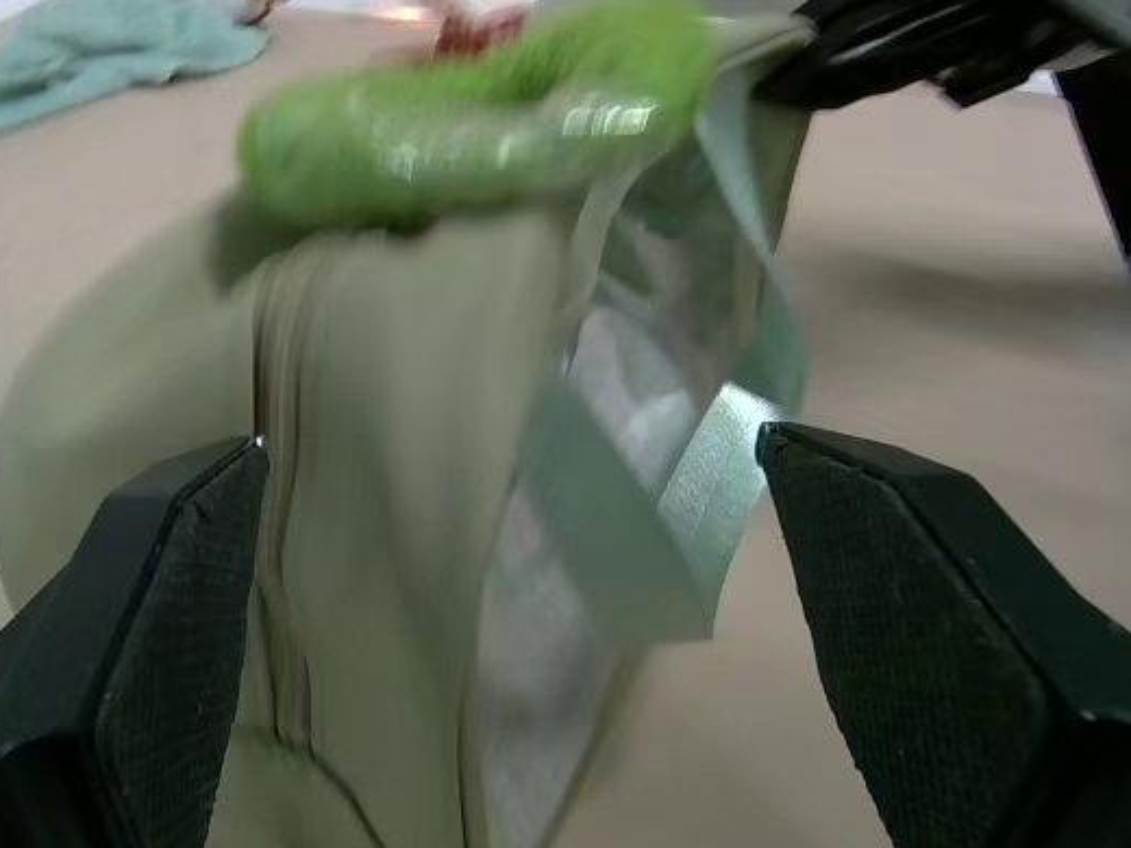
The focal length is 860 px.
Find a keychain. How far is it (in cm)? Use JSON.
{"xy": [470, 103], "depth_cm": 13.1}
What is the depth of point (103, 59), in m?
0.581
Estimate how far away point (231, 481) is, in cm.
9.3
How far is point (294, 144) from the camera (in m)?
0.129
